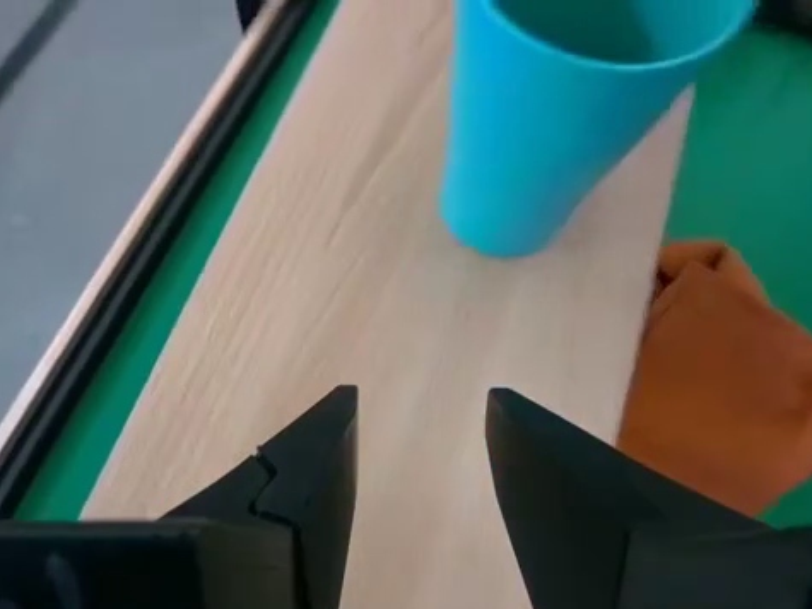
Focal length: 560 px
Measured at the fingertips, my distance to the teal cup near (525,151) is 11.0 centimeters.
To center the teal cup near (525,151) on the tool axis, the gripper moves 4.0 centimeters right and 4.3 centimeters up.
